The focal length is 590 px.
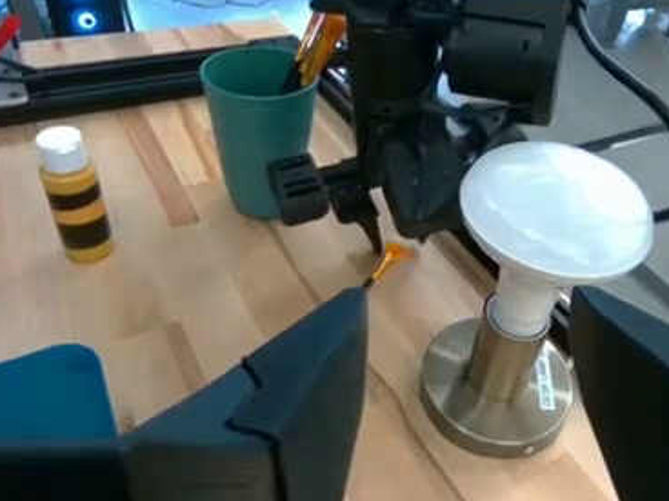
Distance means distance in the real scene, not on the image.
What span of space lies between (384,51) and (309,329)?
273 mm

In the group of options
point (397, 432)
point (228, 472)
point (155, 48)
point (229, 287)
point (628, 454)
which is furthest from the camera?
point (155, 48)

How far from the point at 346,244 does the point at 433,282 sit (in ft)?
0.26

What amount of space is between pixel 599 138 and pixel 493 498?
7.588ft

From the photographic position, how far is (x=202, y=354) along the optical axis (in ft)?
1.33

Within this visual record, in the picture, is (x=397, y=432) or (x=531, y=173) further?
(x=397, y=432)

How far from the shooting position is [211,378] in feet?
1.29

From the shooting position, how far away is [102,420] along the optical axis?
34.9 centimetres

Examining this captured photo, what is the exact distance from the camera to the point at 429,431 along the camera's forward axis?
14.39 inches

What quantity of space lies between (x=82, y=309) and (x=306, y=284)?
15.1 centimetres

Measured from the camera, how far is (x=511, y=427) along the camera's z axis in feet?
1.14

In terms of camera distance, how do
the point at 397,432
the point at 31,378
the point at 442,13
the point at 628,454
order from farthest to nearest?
the point at 397,432 > the point at 31,378 > the point at 442,13 > the point at 628,454

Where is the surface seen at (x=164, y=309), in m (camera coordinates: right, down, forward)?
(-0.115, 0.040, 0.434)

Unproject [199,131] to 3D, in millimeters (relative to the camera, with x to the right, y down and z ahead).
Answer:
(-132, -119, 607)

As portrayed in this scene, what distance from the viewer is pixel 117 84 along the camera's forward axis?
25.19 inches

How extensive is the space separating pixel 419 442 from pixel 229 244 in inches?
8.67

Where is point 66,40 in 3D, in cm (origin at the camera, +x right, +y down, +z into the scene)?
(-31.3, -24.9, 73.5)

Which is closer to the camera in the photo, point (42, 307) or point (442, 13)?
point (442, 13)

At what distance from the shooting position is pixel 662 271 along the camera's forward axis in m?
1.73

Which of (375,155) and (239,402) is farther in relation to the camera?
(375,155)

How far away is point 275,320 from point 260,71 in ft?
0.67

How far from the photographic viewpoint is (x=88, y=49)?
0.71 meters

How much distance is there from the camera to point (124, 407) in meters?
0.38
